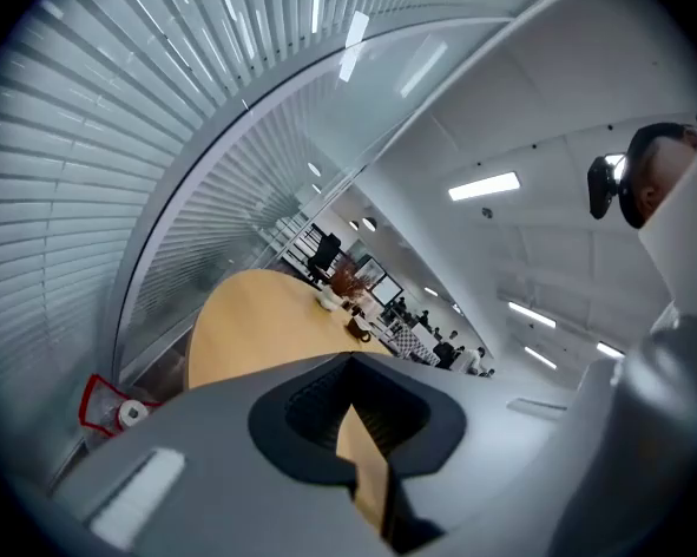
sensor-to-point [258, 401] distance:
6 cm
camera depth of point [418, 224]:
372 cm
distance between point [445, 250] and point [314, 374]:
469 cm
